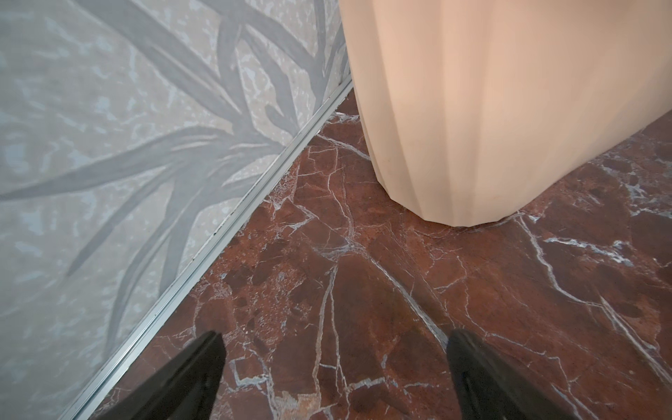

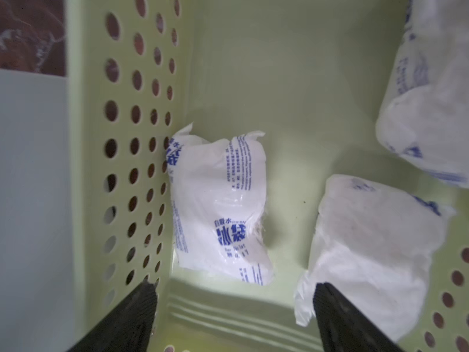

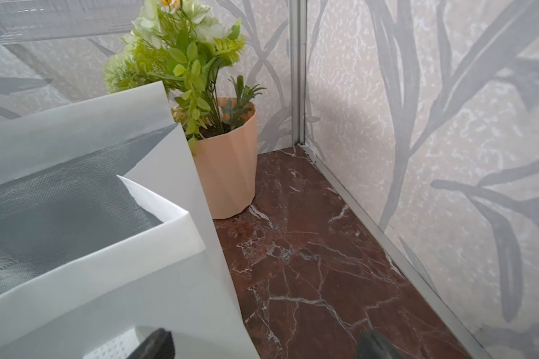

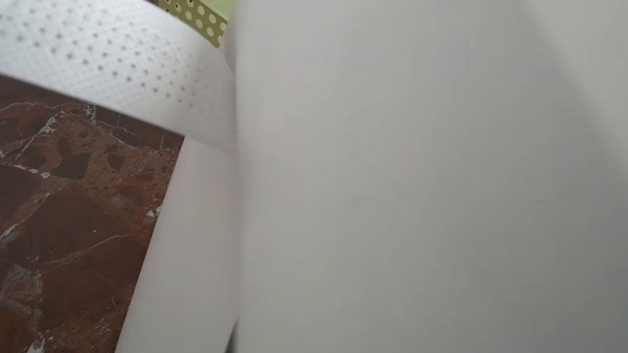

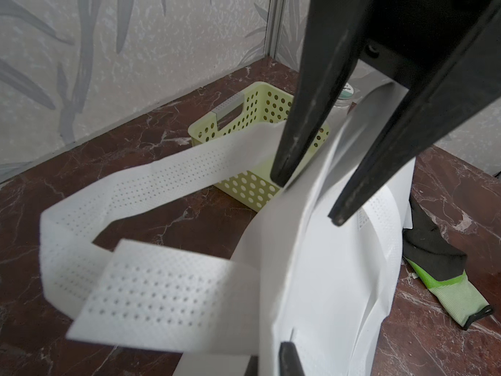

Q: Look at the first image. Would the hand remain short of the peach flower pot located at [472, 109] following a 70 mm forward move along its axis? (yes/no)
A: No.
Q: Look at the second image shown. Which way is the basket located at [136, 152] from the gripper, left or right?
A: left
